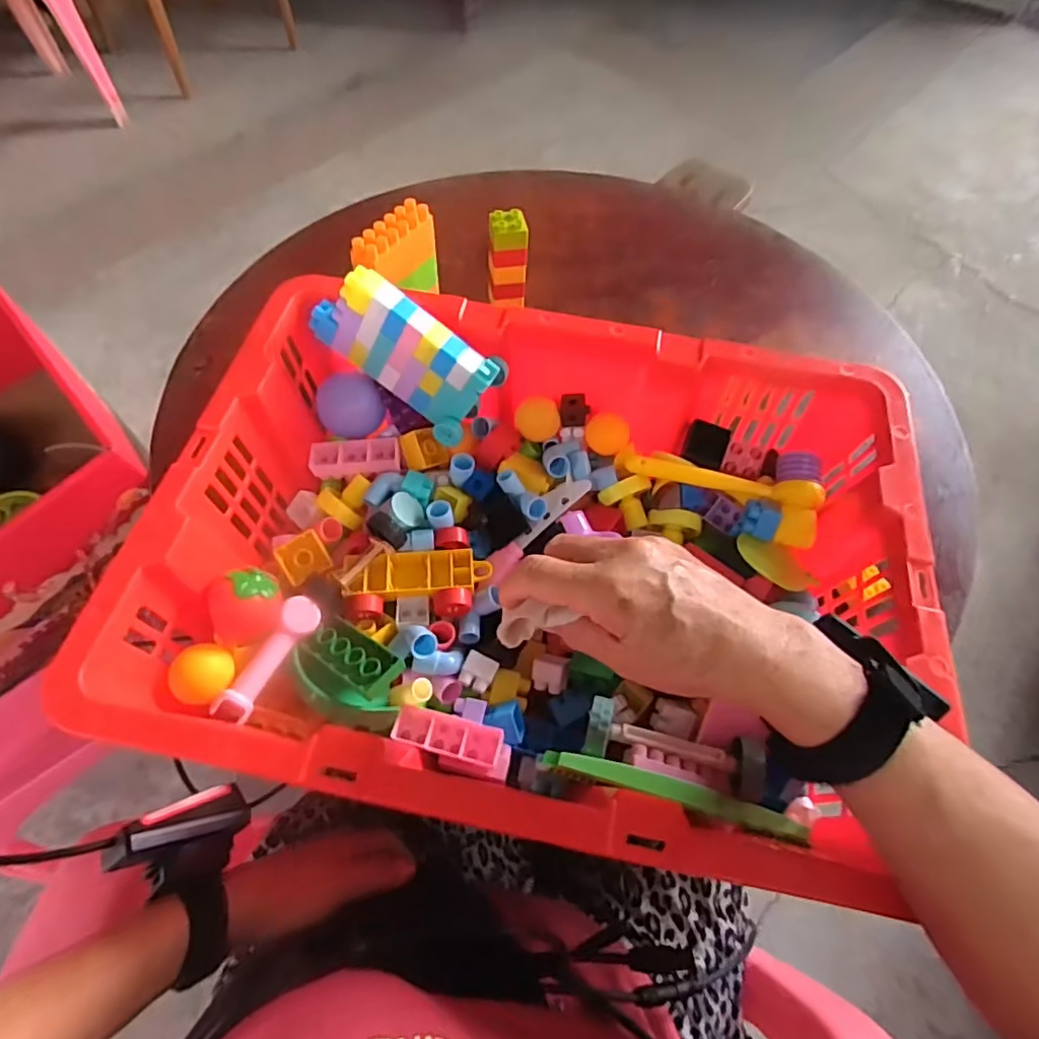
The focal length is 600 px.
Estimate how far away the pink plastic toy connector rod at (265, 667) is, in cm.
38.5
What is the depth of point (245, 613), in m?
0.366
